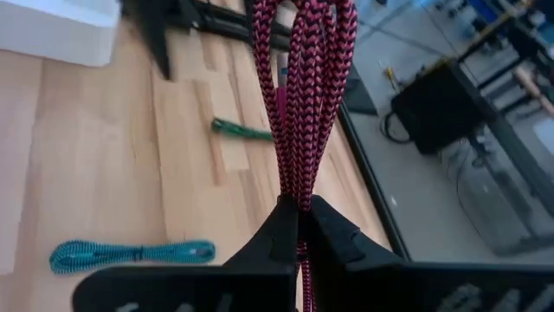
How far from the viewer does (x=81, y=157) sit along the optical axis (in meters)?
0.335

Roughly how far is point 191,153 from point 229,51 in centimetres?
26.4

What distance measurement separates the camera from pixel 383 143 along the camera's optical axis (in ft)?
7.281

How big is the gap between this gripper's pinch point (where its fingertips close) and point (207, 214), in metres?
0.291

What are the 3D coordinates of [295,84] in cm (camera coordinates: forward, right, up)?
(8.6, 0.6, 2.3)

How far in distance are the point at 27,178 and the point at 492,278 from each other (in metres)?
0.396

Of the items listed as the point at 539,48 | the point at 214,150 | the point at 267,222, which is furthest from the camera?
the point at 539,48

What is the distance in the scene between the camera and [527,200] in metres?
2.596

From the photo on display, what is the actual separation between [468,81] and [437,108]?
30.3 cm

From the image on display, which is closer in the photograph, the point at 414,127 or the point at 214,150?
the point at 214,150

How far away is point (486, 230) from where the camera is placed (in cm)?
236.2

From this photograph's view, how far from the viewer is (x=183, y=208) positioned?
14.37 inches

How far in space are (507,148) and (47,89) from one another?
2.846m

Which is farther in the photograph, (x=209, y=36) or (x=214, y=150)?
(x=209, y=36)

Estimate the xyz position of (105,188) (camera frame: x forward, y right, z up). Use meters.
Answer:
(0.331, -0.202, -0.036)

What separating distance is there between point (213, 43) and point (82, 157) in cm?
33.3

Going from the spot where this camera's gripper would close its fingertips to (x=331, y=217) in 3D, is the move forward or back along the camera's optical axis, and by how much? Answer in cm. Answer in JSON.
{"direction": "back", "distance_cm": 2.4}

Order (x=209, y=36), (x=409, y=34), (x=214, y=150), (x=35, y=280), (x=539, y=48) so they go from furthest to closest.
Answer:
(x=409, y=34) > (x=539, y=48) > (x=209, y=36) > (x=214, y=150) > (x=35, y=280)

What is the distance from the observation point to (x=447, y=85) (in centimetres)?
216.5

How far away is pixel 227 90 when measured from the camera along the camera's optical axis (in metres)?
0.508

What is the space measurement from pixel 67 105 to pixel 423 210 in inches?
87.73

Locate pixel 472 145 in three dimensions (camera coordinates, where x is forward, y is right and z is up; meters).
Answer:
(2.465, 1.750, 0.117)

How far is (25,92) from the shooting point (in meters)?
0.340

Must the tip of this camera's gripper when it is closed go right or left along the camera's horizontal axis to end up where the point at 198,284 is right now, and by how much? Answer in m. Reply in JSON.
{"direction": "left", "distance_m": 0.020}

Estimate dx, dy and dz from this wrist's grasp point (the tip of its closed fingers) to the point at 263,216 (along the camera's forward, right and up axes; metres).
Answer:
(0.309, -0.028, -0.068)

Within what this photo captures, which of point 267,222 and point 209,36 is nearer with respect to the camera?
point 267,222

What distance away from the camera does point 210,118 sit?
1.508ft
